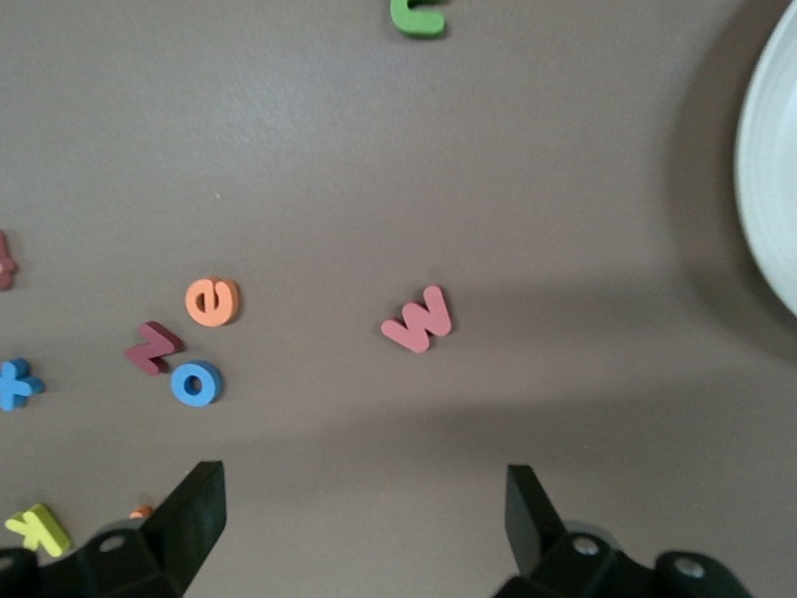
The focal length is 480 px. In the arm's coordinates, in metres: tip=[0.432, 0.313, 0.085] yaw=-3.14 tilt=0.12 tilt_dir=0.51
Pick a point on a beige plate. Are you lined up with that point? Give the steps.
Beige plate: pixel (766, 187)
Spot straight below the gripper: (398, 383)
Gap right in the image ~ 0.163 m
Gap up in the image ~ 0.098 m
Image right, in the arm's axes = (cos(yaw), sin(yaw)) = (cos(-3.14), sin(-3.14)) = (-1.000, -0.002)
Image up, in the arm's axes = (-sin(yaw), cos(yaw)) = (0.002, -1.000)
Move = gap right * image right + gap up * image up = 0.163 * (-1.000, -0.002) + 0.098 * (0.002, -1.000) = (-0.163, -0.098) m
New position = tip + move = (0.432, 0.313) + (-0.163, -0.098) = (0.269, 0.215) m
Length of the move = sqrt((-0.163)**2 + (-0.098)**2) = 0.190 m
Lined up (within 0.02 m)? 0.190 >= 0.02, so no
